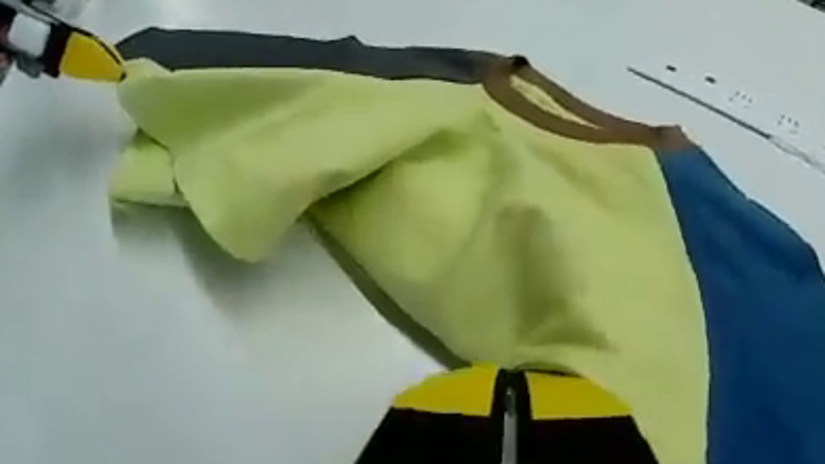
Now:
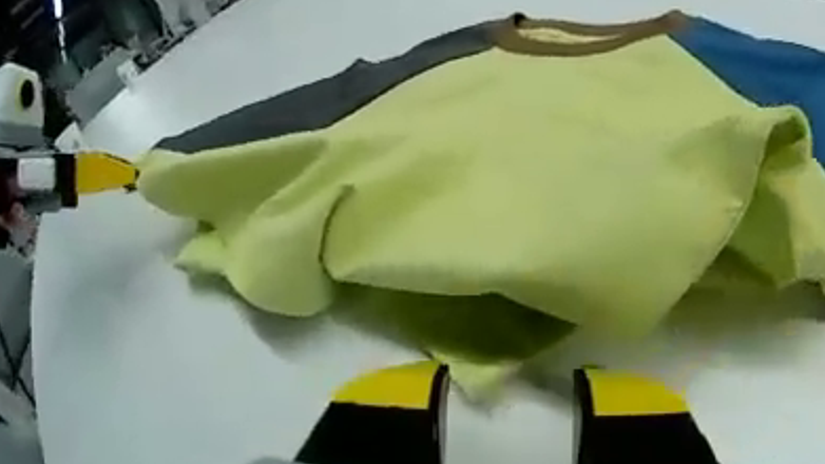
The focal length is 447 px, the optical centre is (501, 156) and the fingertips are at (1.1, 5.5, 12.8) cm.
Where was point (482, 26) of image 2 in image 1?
[480, 55]
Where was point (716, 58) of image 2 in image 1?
[686, 195]
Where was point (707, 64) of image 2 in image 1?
[674, 198]
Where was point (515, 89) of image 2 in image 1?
[476, 138]
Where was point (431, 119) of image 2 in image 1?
[386, 131]
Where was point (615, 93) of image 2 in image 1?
[566, 186]
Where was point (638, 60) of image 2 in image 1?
[609, 162]
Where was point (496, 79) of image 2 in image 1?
[464, 118]
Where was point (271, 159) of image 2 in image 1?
[232, 107]
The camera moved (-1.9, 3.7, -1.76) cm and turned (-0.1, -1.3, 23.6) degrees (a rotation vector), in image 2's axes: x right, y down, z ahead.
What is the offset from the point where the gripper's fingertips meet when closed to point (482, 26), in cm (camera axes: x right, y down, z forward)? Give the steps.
Match in image 1: (480, 55)
Lens distortion: too large to triangulate
Depth by eye ~ 33.0 cm
Right of the camera ~ -1.4 cm
Down from the camera ~ -9.9 cm
Offset = (right, down, depth) - fingertips = (-1.4, -9.9, 33.0) - (1.1, 5.5, 12.8) = (-2.5, -15.4, 20.2) cm
Between the fingers? no
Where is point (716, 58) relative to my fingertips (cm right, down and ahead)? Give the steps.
Match in image 1: (686, 195)
Lens distortion: too large to triangulate
Depth by eye ~ 21.2 cm
Right of the camera ~ 11.3 cm
Down from the camera ~ -5.2 cm
Offset = (right, down, depth) - fingertips = (11.3, -5.2, 21.2) - (1.1, 5.5, 12.8) = (10.2, -10.7, 8.4) cm
Between the fingers? no
